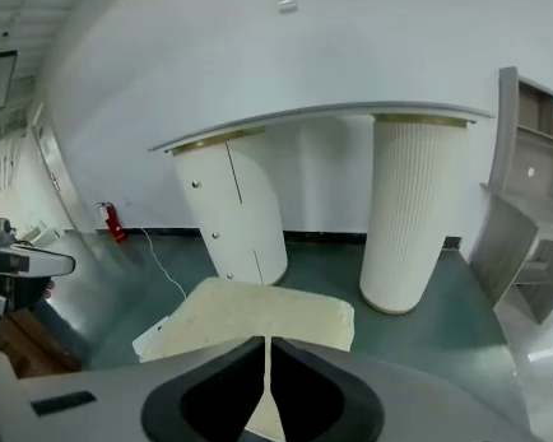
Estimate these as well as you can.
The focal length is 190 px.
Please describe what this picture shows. The picture shows a wide-angle view past a dark gripper of a room with a dark green floor, where a desk with rounded white supports stands against a white wall near other furniture and equipment.
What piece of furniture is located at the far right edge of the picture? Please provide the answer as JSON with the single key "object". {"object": "grey shelving unit"}
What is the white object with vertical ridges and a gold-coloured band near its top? It is a rounded, fluted column that supports one end of a desk or table.
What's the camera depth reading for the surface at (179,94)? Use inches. About 37.4 inches.
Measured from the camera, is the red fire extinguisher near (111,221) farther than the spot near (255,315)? Yes.
